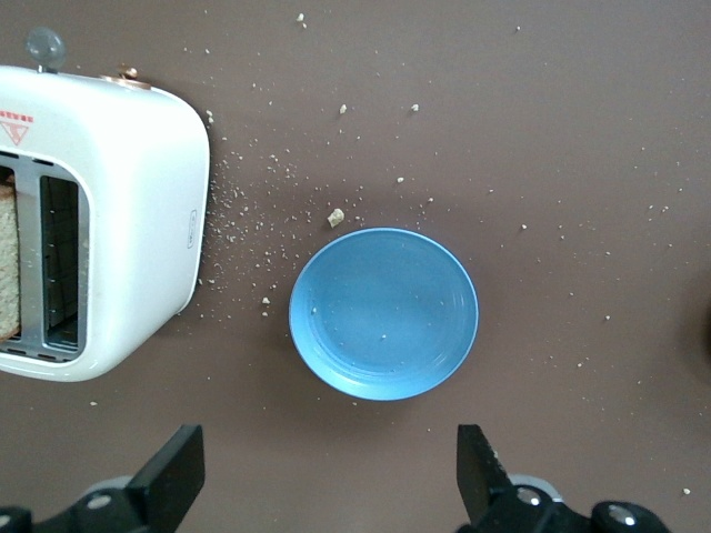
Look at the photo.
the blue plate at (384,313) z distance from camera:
46.7 centimetres
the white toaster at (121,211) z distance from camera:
28.8 centimetres
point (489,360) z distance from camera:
49.0 centimetres
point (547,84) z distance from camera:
39.6 centimetres
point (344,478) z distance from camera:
54.9 centimetres
